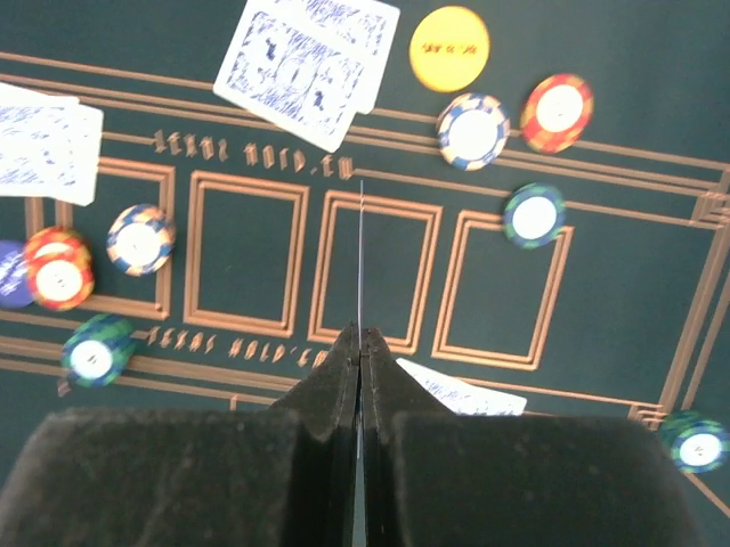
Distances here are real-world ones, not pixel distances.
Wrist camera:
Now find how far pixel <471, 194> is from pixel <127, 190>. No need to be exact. 23 cm
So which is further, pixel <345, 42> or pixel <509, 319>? pixel <509, 319>
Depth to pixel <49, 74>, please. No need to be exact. 29 cm
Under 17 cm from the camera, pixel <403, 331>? no
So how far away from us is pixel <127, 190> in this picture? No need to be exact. 30 cm
